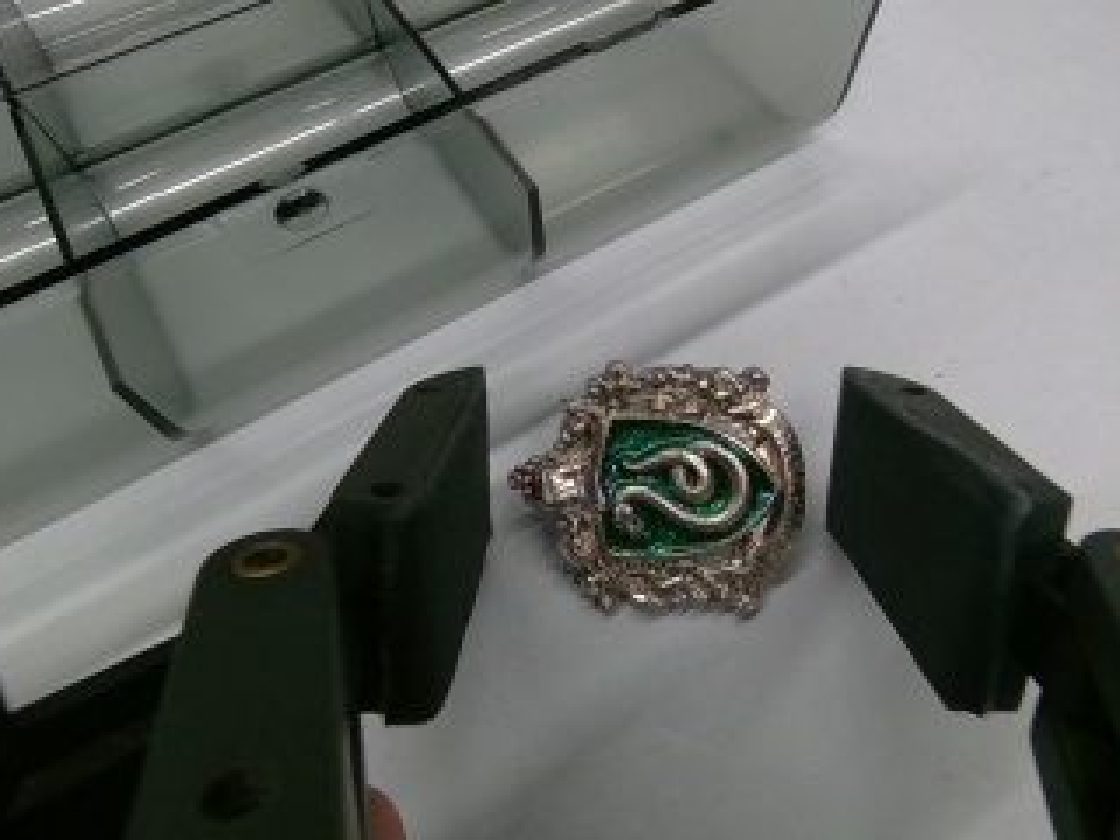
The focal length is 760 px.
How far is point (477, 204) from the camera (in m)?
0.101
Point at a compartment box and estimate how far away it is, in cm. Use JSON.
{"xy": [218, 225], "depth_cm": 8.1}
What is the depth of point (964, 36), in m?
0.157
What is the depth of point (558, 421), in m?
0.118
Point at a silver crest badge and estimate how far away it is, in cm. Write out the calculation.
Location: (666, 484)
Edges: (512, 484), (802, 492)
Span in pixels = √((802 - 512)² + (492 - 484)²) = 290 px
Physical span ≈ 4.0 cm
Depth = focal length · physical span / span in pixels = 760 · 4.0 / 290 = 10.5 cm
